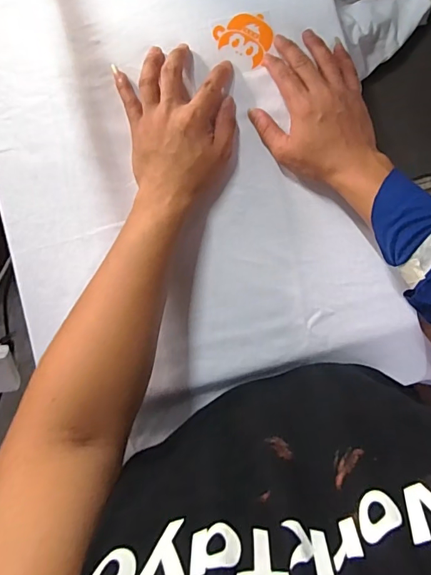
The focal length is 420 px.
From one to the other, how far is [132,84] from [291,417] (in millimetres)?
351

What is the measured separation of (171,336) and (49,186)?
20.4 centimetres

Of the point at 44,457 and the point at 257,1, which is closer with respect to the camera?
the point at 44,457

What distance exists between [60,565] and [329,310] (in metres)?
0.30

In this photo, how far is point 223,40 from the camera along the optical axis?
413mm

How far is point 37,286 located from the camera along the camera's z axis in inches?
18.62

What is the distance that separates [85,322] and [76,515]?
4.93 inches

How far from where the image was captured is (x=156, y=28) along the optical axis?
41.4 cm

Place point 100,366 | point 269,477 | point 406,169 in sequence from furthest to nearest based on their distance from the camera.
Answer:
point 406,169 → point 100,366 → point 269,477

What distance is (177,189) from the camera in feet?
1.29

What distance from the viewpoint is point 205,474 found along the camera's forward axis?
300 millimetres

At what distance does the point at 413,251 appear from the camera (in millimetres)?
354

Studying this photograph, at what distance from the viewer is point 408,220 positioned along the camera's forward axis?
0.35 m

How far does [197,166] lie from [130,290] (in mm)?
130

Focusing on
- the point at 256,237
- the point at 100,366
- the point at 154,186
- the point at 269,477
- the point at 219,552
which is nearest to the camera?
the point at 219,552

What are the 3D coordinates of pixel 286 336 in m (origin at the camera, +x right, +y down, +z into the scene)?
(0.077, 0.047, 0.462)

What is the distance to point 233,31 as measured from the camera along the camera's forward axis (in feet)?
1.35

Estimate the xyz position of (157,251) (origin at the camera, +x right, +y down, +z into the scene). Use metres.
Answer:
(-0.051, -0.036, 0.385)

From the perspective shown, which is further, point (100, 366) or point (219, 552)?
point (100, 366)

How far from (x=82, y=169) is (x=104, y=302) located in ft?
0.55

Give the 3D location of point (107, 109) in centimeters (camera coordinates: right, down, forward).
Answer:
(-11.4, -19.0, 43.2)

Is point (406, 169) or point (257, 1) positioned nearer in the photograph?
point (257, 1)

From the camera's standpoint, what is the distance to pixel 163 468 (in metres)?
0.33
